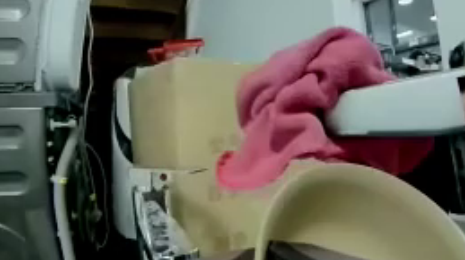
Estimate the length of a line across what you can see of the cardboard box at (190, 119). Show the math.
Actual size ≈ 16.4 cm
Endpoints: (188, 170), (194, 59)
Size in the image = √((194 - 188)² + (170 - 59)²) = 111 px
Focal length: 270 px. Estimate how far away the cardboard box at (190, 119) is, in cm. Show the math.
Distance = focal length · actual size / size in the image = 270 · 16.4 / 111 = 39.9 cm
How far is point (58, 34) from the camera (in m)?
0.507
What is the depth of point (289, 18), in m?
1.060
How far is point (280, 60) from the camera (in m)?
0.160
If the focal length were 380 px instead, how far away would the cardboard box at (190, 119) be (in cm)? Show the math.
Distance = focal length · actual size / size in the image = 380 · 16.4 / 111 = 56.1 cm
